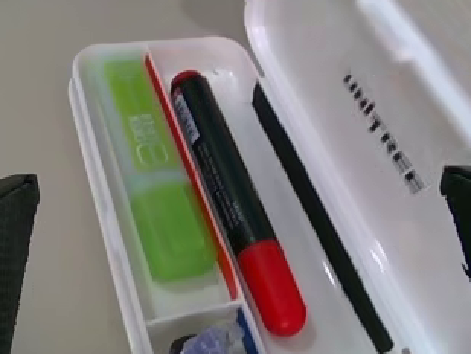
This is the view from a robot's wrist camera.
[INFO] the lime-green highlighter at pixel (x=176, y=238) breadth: 25 millimeters
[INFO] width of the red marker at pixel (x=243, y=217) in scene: 17 millimeters
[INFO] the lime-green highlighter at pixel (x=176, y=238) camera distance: 237 millimeters
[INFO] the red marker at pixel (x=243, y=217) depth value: 239 millimeters
